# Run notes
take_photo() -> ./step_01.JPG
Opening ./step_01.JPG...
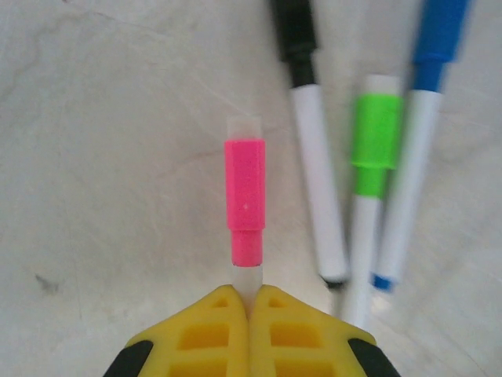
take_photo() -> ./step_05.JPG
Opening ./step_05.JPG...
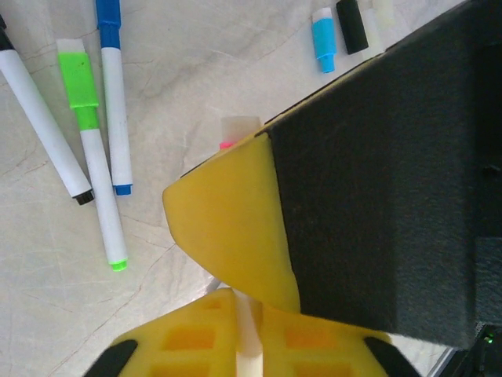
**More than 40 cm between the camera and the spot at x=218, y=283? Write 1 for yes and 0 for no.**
0

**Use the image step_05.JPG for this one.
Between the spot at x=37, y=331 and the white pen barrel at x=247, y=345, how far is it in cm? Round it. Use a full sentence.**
The real-world distance between the white pen barrel at x=247, y=345 and the spot at x=37, y=331 is approximately 13 cm.

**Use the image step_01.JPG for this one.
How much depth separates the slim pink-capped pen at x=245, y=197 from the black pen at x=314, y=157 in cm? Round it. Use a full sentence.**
The additional distance from the camera to the black pen at x=314, y=157, beyond the slim pink-capped pen at x=245, y=197, is 2 cm.

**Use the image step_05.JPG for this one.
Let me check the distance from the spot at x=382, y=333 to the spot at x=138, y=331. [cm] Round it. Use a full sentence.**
The distance separating the spot at x=382, y=333 and the spot at x=138, y=331 is roughly 5 cm.

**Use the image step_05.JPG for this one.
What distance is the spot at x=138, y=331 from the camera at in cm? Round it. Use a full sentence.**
The camera's distance to the spot at x=138, y=331 comes out to 7 cm.

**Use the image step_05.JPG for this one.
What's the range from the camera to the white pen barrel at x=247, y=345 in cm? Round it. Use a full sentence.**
The depth at the white pen barrel at x=247, y=345 is 8 cm.

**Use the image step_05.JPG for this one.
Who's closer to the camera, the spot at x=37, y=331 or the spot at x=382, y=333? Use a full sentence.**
Of the spot at x=37, y=331 and the spot at x=382, y=333, the camera is closer to the spot at x=382, y=333.

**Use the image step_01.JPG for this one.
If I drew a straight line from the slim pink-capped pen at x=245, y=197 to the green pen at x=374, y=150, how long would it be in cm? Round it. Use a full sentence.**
The direct distance between the slim pink-capped pen at x=245, y=197 and the green pen at x=374, y=150 works out to 5 cm.

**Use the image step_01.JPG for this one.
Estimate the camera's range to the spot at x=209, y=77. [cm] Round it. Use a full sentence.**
The spot at x=209, y=77 appears at a camera distance of 11 cm.

